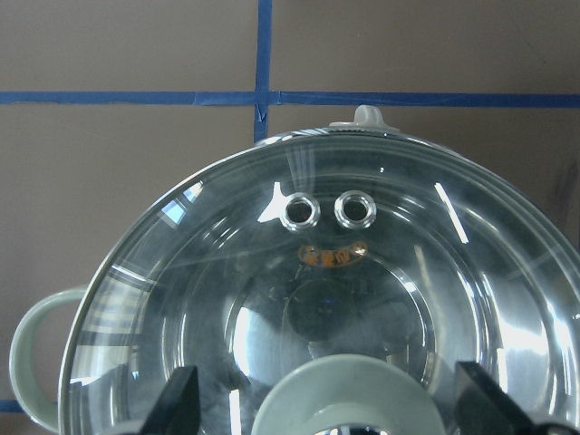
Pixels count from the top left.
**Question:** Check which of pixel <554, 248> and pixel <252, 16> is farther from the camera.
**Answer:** pixel <252, 16>

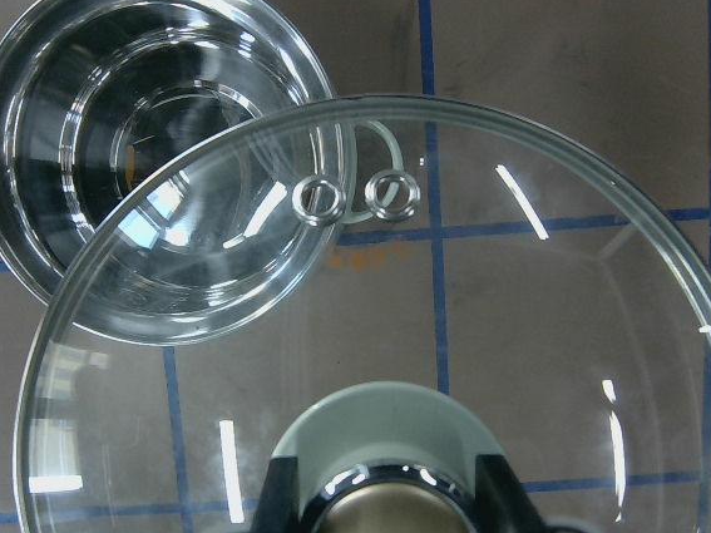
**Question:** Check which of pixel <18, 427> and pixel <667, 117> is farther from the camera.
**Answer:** pixel <667, 117>

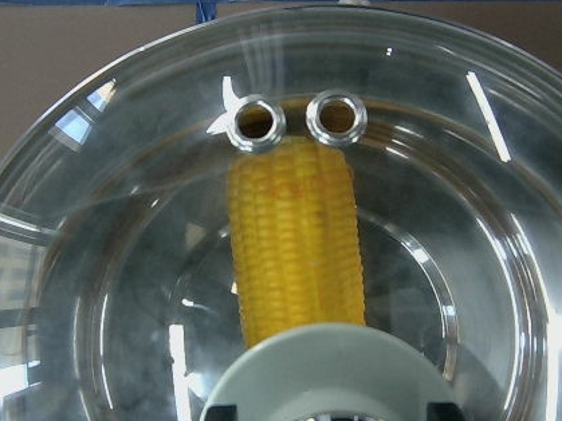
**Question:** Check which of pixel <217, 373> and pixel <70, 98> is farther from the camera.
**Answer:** pixel <217, 373>

